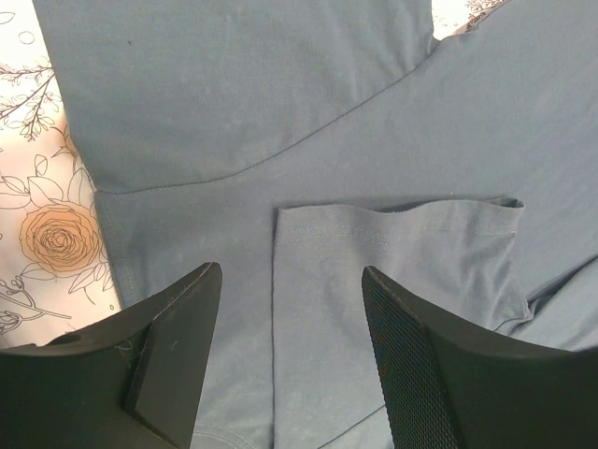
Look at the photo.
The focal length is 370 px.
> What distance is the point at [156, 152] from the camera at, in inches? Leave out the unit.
7.8
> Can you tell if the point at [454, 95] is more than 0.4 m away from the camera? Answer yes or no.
No
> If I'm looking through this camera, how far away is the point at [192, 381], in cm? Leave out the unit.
11.3
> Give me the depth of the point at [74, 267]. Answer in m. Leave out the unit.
0.201
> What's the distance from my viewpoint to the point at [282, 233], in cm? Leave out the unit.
23.0
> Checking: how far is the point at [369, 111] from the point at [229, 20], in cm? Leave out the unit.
9.6
